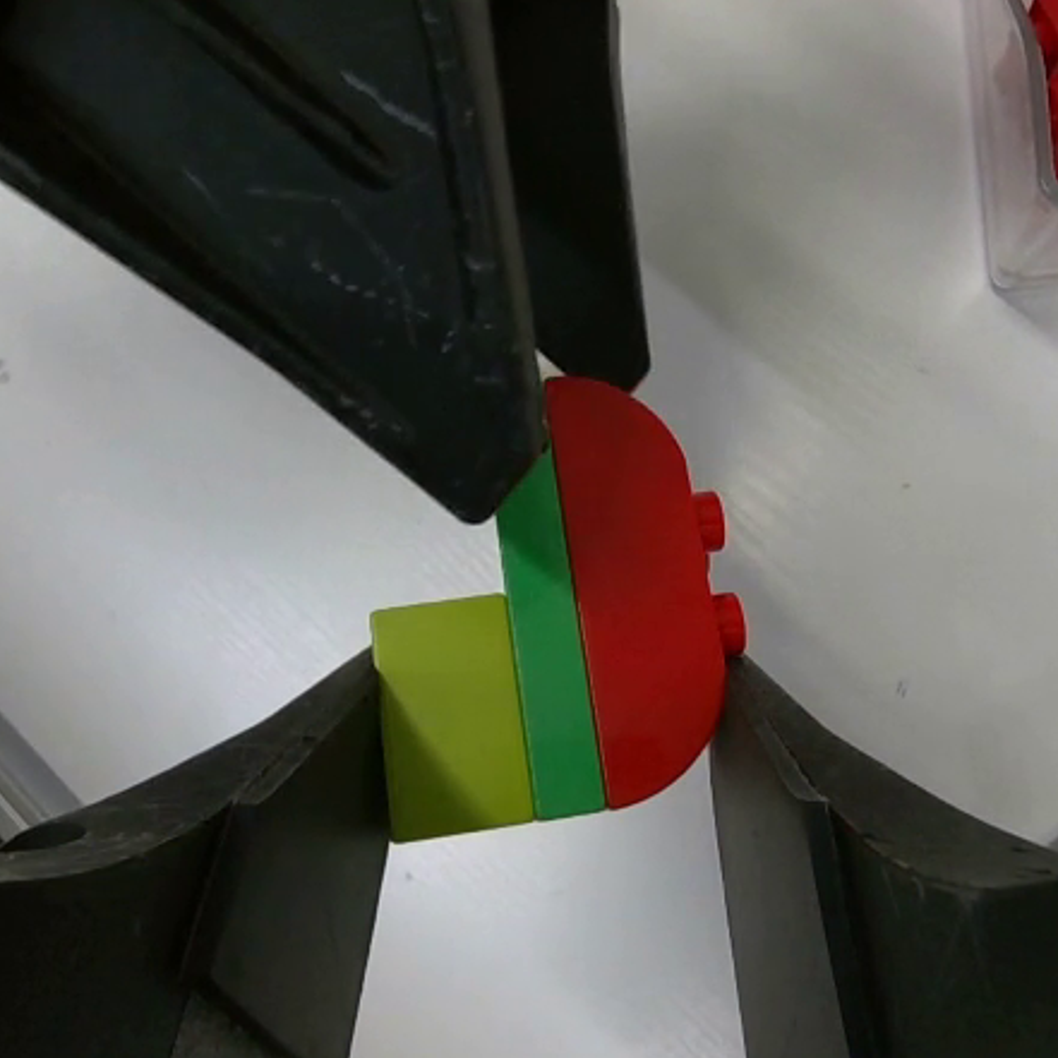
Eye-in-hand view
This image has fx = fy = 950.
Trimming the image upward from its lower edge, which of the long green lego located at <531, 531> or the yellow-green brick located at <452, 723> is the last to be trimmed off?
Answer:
The long green lego
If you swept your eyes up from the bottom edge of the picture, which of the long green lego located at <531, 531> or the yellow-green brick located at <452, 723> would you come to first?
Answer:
The yellow-green brick
